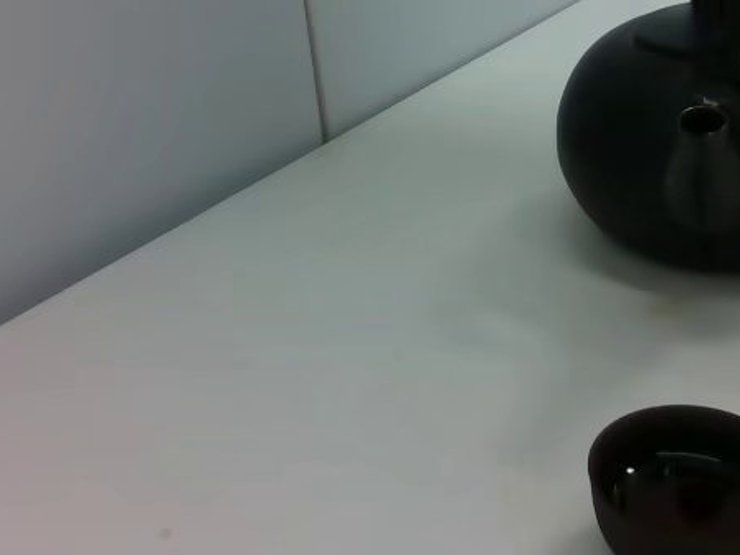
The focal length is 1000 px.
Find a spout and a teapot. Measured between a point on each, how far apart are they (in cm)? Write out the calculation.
Spout: pixel (709, 184), depth ≈ 35.4 cm
Teapot: pixel (739, 126), depth ≈ 35.5 cm
Offset across the image ≈ 2.3 cm
Depth offset = 35.5 - 35.4 = 0.1 cm
Straight-line distance = √(offset across the image² + depth offset²) = √(2.3² + 0.1²) = 2.3 cm
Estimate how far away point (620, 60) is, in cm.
38.9
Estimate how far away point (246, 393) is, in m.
0.35
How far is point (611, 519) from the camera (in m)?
0.25
